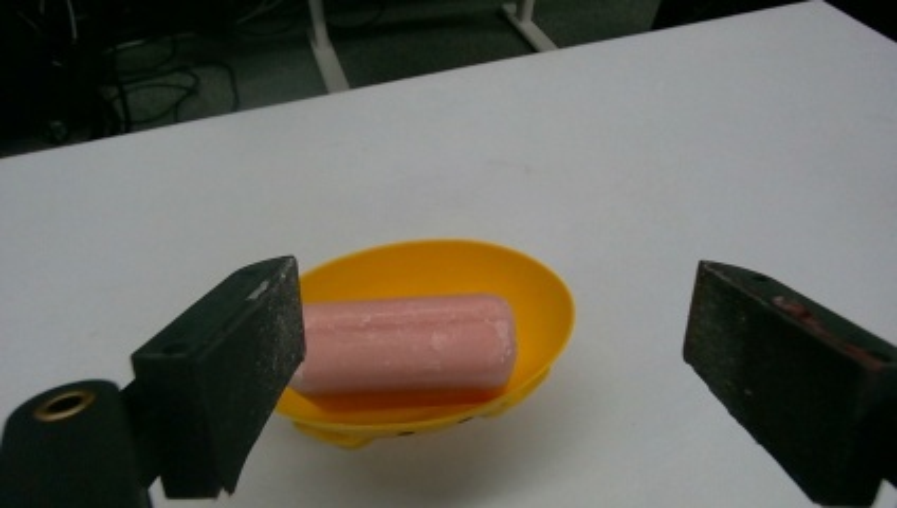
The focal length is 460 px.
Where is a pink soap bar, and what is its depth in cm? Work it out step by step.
Position in the image: (428, 343)
Endpoints: (401, 299), (403, 390)
Size in the image = √((403 − 401)² + (390 − 299)²) = 91 px
Real size ≈ 2.9 cm
Depth = focal length × real size / size in the image = 460 × 2.9 / 91 = 14.7 cm
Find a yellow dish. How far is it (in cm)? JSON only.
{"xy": [422, 267], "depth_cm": 20.1}
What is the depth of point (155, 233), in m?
0.262
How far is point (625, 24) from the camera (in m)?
1.757
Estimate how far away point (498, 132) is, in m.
0.329
